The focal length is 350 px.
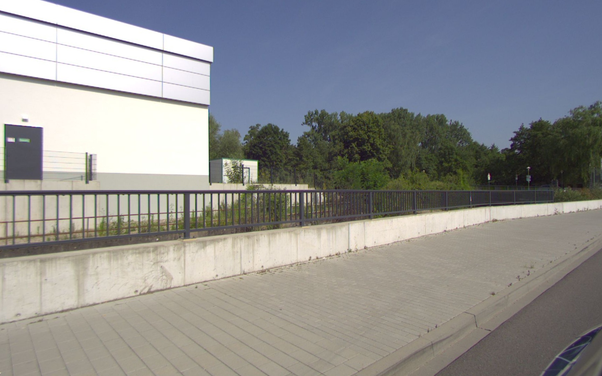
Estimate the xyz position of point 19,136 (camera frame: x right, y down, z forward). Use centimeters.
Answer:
(-1082, -191, 1292)

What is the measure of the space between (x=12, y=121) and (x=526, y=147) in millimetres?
85444

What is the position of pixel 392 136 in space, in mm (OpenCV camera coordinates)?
(20427, -11250, 79137)

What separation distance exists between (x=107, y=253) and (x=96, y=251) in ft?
1.10

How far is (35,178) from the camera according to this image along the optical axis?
521 inches

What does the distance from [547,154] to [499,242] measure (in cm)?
7247

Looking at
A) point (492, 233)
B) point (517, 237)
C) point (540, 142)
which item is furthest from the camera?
point (540, 142)

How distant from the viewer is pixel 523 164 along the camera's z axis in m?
72.4

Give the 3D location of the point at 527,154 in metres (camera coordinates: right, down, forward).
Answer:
(45.87, -6.64, 72.49)

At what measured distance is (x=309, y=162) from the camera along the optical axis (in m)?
70.6

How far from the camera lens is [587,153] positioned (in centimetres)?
6120

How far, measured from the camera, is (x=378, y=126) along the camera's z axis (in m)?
75.6

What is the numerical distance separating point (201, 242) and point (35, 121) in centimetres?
797

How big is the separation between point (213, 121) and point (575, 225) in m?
54.2

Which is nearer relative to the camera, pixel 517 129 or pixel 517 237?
pixel 517 237

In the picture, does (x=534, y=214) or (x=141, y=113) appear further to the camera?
(x=534, y=214)

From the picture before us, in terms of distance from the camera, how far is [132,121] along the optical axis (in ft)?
51.1

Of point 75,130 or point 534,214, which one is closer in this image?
point 75,130

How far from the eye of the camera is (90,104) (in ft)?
47.5

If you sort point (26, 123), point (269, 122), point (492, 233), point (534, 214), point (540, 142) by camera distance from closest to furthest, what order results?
point (492, 233) < point (26, 123) < point (534, 214) < point (269, 122) < point (540, 142)

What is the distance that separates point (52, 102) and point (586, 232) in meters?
19.5

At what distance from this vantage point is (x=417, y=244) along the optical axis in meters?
8.60

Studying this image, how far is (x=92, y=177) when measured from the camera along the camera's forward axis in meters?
14.4
